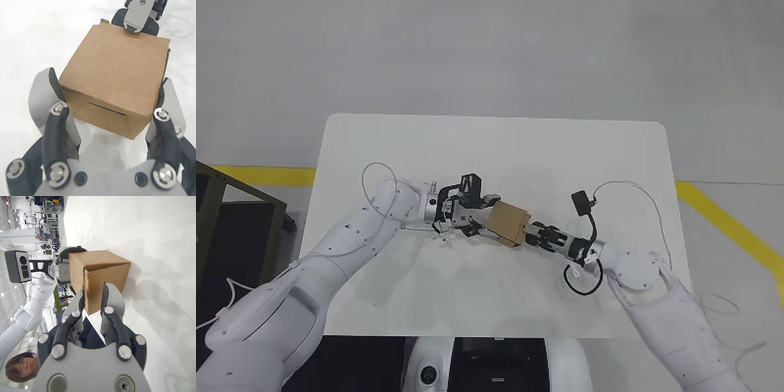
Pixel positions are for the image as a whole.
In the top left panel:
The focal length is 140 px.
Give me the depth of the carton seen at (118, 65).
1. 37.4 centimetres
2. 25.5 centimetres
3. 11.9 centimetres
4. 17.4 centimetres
3
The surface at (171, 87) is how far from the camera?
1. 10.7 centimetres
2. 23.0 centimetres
1
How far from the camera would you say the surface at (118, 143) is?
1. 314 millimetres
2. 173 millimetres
2
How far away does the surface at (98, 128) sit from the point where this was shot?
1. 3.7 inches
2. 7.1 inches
2
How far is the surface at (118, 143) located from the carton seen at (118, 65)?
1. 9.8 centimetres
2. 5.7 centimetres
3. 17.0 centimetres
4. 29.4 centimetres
1
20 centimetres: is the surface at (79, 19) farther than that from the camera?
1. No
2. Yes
2
